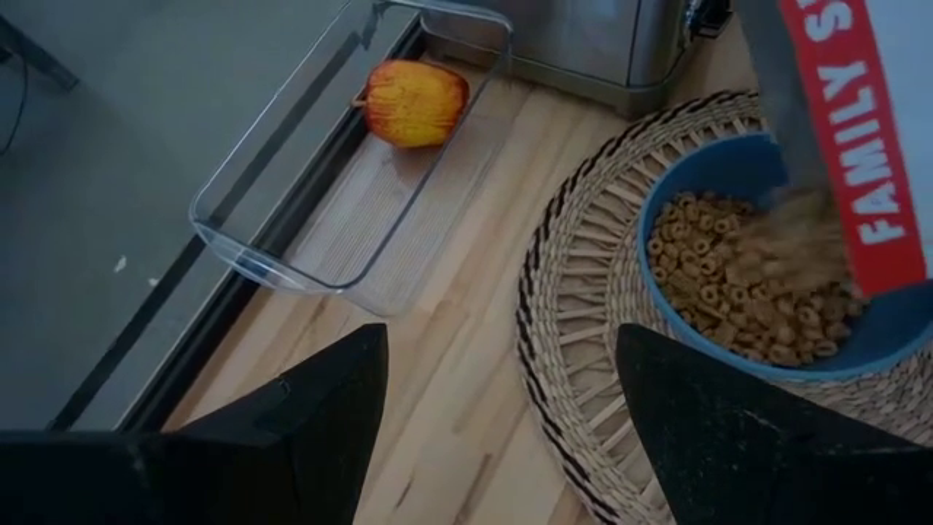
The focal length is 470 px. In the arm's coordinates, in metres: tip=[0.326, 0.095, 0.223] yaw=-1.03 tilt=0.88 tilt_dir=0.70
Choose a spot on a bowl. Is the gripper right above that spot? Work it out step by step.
Bowl: pixel (770, 277)
Where the gripper would land: (555, 464)
Gap right in the picture ≈ 0.132 m
Gap up in the picture ≈ 0.088 m
Picture right, in the arm's axes = (cos(yaw), sin(yaw)) = (cos(-1.03), sin(-1.03)) = (0.515, -0.857)
Picture up, in the arm's axes = (-sin(yaw), cos(yaw)) = (0.857, 0.515)
Move = gap right * picture right + gap up * picture up = 0.132 * (0.515, -0.857) + 0.088 * (0.857, 0.515) = (0.143, -0.068) m
Goal = tip + move = (0.326, 0.095) + (0.143, -0.068) = (0.469, 0.027) m
Length of the move = sqrt(0.143^2 + (-0.068)^2) = 0.158 m
Lined up (within 0.02 m)? 0.158 >= 0.02, so no
